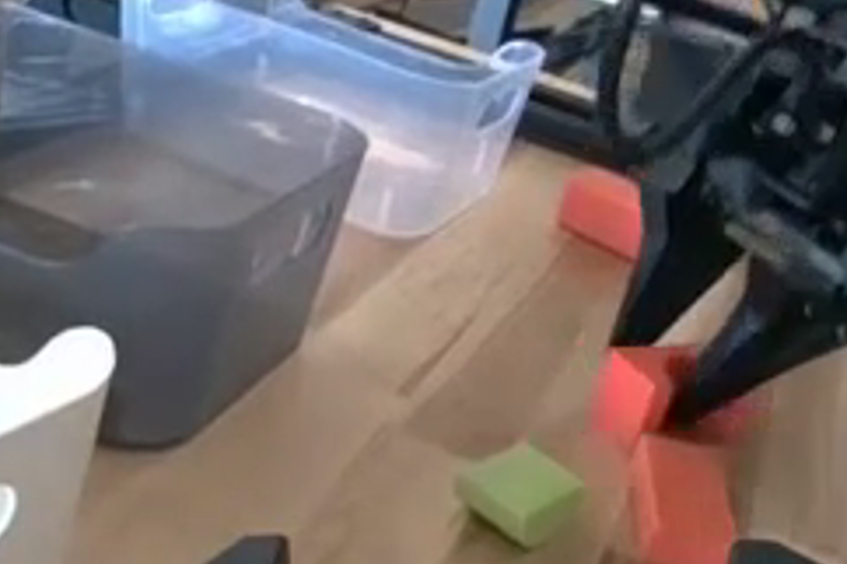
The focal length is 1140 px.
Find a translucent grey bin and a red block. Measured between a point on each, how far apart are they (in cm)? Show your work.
Translucent grey bin: at (47, 183), depth: about 50.7 cm
Red block: at (677, 481), depth: about 39.6 cm
Gap in the image plane: about 28.6 cm
Depth gap = 50.7 - 39.6 = 11.1 cm
Total distance = sqrt(gap in the image plane^2 + depth gap^2) = sqrt(28.6^2 + 11.1^2) = 30.7 cm
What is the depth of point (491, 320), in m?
0.504
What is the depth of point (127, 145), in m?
0.490
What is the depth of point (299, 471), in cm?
37.6
